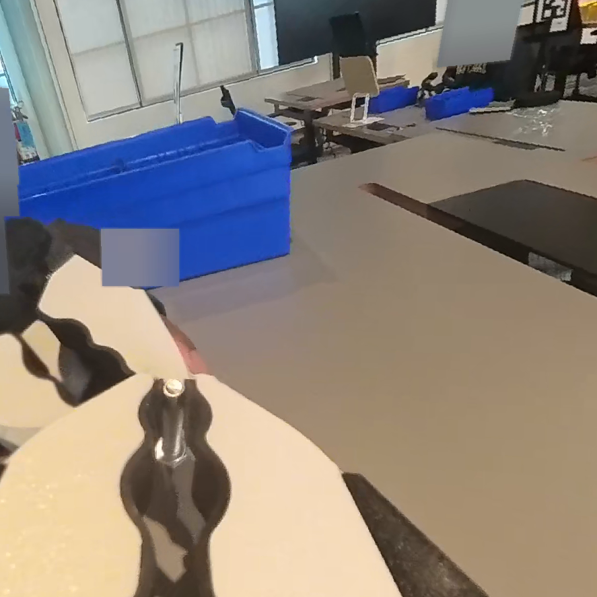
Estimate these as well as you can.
the spot at pixel (398, 31) z-depth:
594.8cm.
farther item, the spot at pixel (493, 173) vs the spot at pixel (556, 443):
The spot at pixel (493, 173).
the spot at pixel (500, 556) camera distance:
20.5cm.
depth of the spot at pixel (541, 359):
32.3cm.
the spot at pixel (363, 203) z-depth:
62.5cm.
the spot at pixel (326, 589) z distance from camera:
6.8cm.
